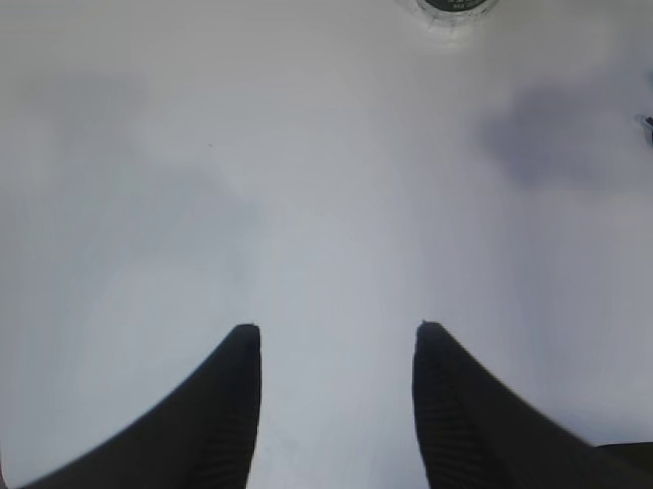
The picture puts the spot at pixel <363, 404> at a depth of 35.2 centimetres.
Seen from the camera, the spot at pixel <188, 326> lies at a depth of 37.7 centimetres.
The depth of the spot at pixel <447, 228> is 35.3 centimetres.
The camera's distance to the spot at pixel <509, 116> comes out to 35.3 centimetres.
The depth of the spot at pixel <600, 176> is 33.9 centimetres.
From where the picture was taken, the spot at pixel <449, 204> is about 35.4 centimetres away.
